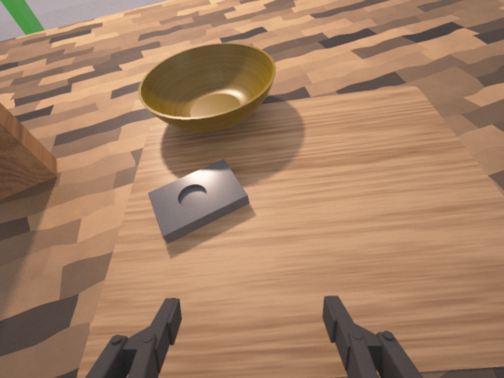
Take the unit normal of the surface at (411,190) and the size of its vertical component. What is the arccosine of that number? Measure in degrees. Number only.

0

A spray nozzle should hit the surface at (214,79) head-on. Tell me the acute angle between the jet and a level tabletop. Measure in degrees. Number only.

48

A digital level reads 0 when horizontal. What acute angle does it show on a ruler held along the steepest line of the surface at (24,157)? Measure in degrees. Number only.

90

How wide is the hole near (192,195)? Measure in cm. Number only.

3

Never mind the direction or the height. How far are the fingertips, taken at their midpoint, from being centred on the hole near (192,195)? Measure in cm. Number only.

12

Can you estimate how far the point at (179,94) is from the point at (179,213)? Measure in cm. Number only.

19

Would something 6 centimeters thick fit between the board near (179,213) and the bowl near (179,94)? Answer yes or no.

no

